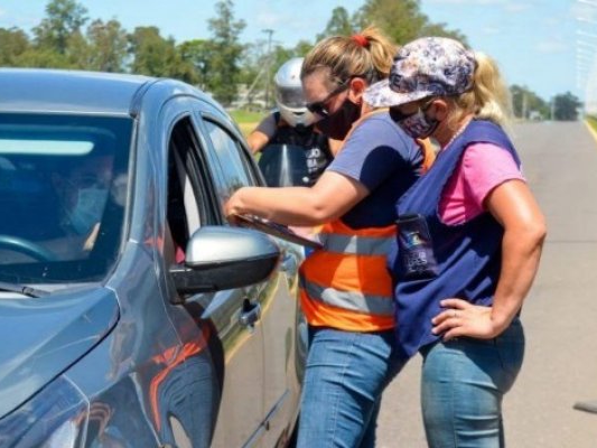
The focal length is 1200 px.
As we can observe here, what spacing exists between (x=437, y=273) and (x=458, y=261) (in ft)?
0.23

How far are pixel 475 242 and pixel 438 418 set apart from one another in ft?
1.70

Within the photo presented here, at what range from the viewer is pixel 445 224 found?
346 centimetres

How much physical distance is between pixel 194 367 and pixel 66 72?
1434mm

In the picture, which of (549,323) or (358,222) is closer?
(358,222)

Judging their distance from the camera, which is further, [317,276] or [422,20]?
[422,20]

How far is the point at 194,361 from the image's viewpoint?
10.3ft

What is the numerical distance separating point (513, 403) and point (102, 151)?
3.96m

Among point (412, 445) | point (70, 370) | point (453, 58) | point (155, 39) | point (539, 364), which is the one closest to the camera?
point (70, 370)

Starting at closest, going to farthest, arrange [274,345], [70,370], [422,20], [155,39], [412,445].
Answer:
[70,370] < [274,345] < [412,445] < [155,39] < [422,20]

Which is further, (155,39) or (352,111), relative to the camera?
(155,39)

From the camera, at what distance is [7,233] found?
3.37 metres

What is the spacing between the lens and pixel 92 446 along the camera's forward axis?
247 cm

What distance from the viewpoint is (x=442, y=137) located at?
3505mm

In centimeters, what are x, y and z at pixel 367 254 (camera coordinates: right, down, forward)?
(22, 10, 373)

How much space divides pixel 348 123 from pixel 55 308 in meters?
1.44

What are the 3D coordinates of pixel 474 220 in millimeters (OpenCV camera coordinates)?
(504, -11, 3436)

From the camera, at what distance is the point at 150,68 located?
106 feet

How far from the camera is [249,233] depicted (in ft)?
10.7

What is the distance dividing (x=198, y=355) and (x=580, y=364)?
16.5 ft

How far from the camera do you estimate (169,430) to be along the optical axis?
2.85 metres

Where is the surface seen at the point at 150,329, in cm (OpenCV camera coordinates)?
(-37, 26, 296)

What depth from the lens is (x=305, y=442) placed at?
3.67 m
